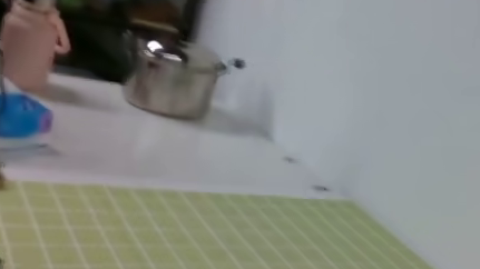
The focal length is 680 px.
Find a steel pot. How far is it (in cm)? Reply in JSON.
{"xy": [174, 79], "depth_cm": 142.4}
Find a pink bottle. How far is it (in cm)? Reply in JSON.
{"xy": [30, 38], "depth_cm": 130.8}
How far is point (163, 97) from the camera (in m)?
1.435
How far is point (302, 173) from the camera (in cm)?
137.5
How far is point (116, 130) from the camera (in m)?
1.262
